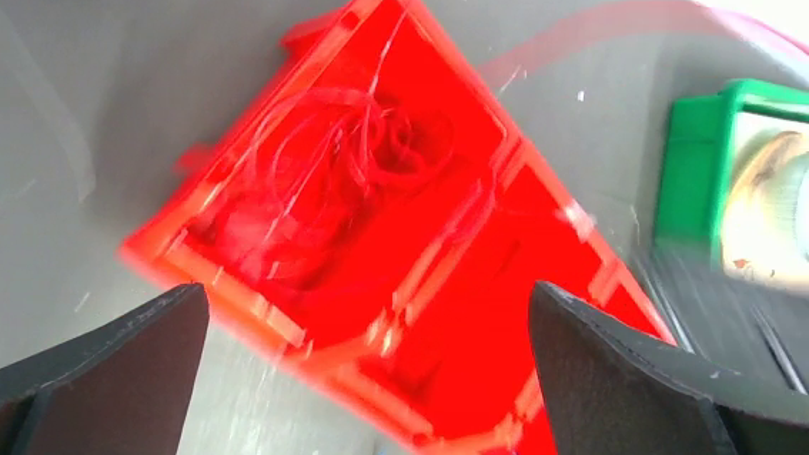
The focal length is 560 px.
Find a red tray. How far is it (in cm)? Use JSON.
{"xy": [373, 224], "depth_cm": 34.2}
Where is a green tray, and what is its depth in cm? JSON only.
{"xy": [696, 177], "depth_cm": 46.1}
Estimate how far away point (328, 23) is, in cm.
26.1
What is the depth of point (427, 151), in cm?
34.2
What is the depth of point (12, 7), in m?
0.256
